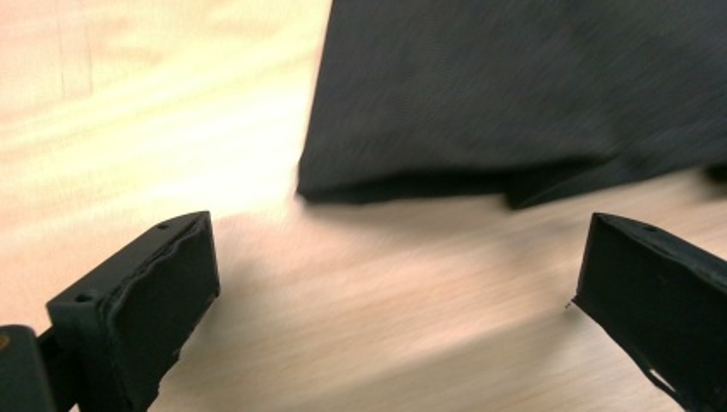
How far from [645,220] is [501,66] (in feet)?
0.227

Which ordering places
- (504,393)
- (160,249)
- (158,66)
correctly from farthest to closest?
1. (158,66)
2. (504,393)
3. (160,249)

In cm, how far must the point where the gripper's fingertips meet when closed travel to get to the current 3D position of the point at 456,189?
2.3

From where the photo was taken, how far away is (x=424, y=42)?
137 mm

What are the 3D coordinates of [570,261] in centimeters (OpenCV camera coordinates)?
(6.0, 1.6, 10.8)

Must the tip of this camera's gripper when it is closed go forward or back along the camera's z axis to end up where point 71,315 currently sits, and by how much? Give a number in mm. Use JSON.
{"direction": "back", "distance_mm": 60}

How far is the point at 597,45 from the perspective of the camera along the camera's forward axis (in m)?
0.136

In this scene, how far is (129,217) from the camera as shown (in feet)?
0.373

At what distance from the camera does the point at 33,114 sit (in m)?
0.128

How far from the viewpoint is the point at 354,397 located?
96 mm

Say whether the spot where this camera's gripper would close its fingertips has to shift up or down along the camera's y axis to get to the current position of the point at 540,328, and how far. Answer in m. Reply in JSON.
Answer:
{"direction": "down", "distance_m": 0.026}

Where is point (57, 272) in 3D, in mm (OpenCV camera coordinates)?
(-90, 19, 108)

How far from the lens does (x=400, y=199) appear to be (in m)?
0.116

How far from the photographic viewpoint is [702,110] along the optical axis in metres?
0.123

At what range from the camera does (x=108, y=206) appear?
11.5 centimetres

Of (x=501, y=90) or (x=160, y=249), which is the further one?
(x=501, y=90)

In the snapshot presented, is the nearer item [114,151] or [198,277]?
[198,277]

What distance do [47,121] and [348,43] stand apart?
108 mm

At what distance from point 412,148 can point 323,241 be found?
0.131 ft

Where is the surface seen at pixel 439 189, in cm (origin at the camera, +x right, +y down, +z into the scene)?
(2.4, -0.5, 11.7)

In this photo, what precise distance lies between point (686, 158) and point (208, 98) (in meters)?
0.158

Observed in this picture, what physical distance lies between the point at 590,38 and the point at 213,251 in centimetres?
14.9

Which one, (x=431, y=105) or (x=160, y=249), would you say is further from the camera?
(x=431, y=105)

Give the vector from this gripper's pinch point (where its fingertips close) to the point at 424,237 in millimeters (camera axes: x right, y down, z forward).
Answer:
(9, 2, -1)

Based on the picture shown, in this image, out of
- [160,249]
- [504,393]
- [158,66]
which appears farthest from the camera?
[158,66]

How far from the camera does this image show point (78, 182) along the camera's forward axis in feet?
0.389
